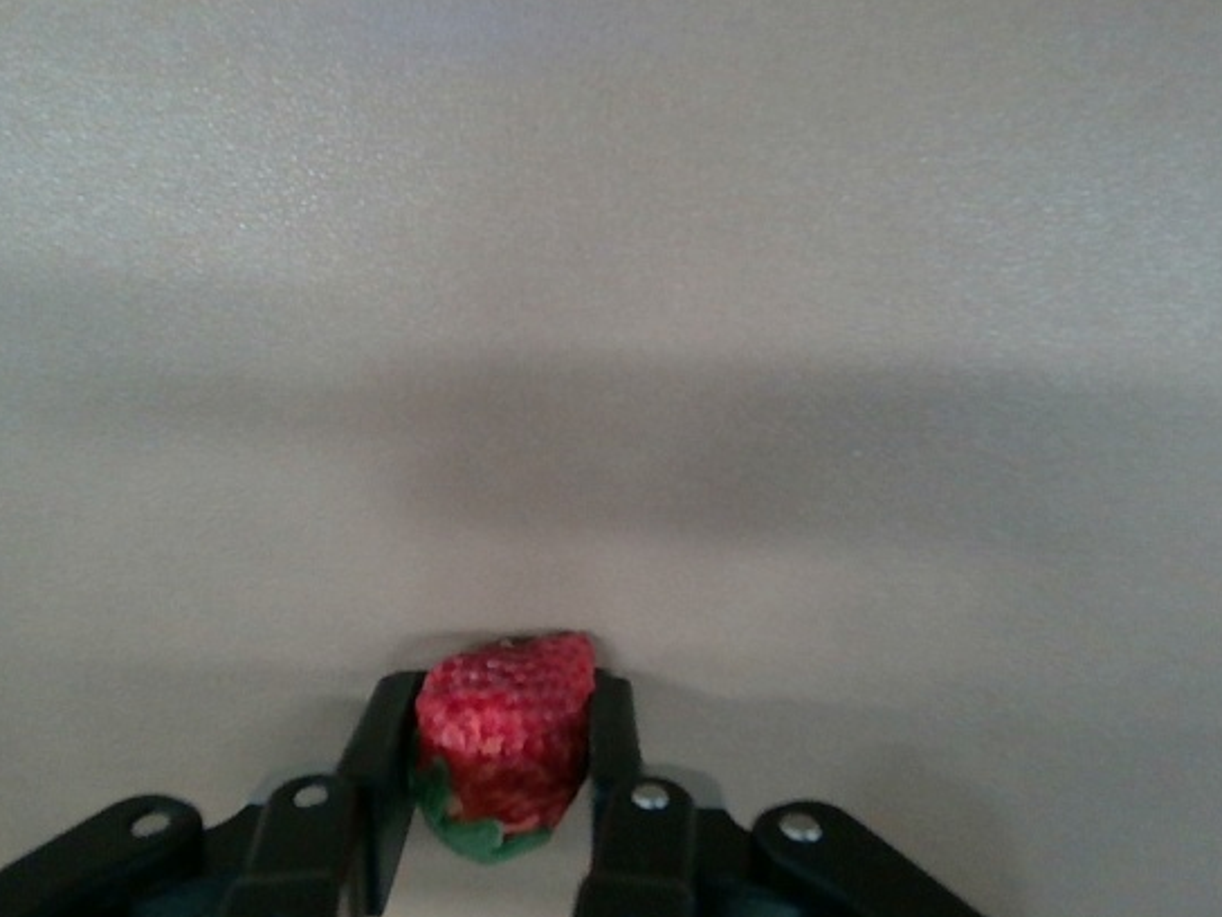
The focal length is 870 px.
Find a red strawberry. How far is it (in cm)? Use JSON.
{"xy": [502, 709], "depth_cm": 13.5}
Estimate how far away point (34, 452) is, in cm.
15.0
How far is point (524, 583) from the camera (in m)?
0.154
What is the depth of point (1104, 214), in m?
0.146
